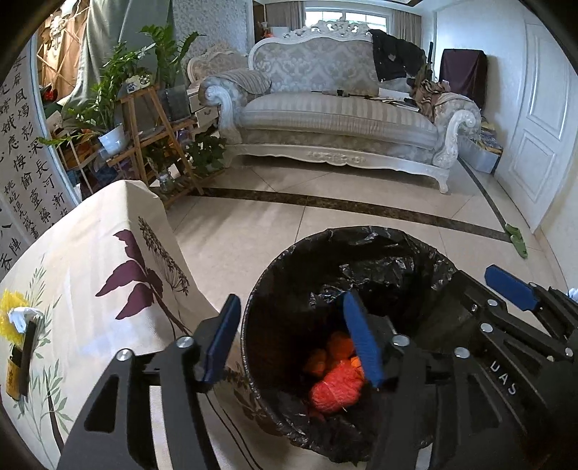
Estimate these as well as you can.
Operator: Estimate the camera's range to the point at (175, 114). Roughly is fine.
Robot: It's roughly 945 mm from the lens.
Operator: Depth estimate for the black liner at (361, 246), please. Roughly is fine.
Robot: Around 277 mm.
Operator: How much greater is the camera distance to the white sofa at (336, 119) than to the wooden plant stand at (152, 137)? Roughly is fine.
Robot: The gap is 243 mm.
